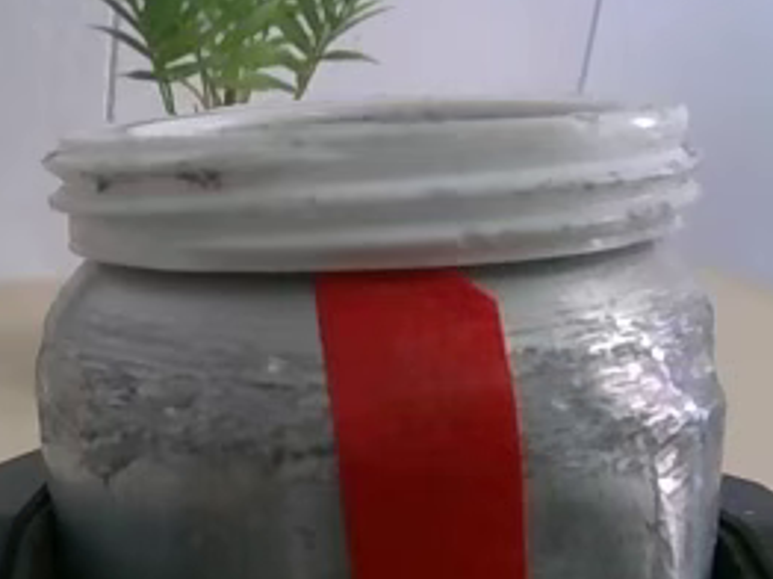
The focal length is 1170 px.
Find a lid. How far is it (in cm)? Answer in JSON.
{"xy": [435, 178], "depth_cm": 6.7}
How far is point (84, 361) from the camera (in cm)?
7.5
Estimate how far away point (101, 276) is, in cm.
7.7
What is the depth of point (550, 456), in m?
0.066
